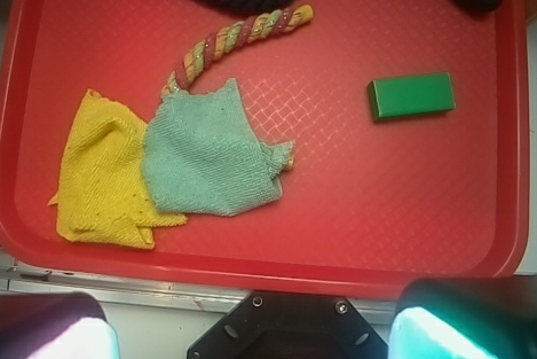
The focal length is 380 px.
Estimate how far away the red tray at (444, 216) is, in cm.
29.5
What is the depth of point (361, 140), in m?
0.291
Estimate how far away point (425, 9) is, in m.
0.301
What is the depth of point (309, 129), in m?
0.292
